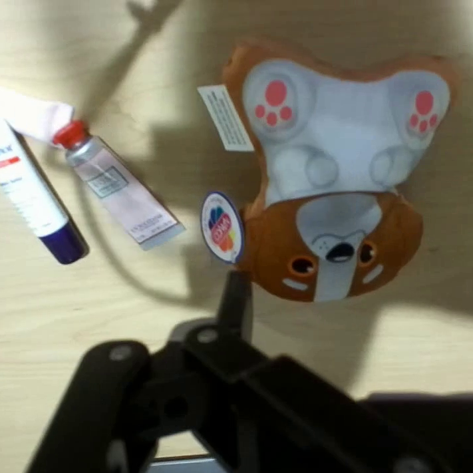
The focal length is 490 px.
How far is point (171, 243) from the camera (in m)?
0.294
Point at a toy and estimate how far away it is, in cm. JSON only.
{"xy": [331, 140], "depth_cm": 19.0}
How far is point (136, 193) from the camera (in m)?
0.274
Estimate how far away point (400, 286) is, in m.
0.316
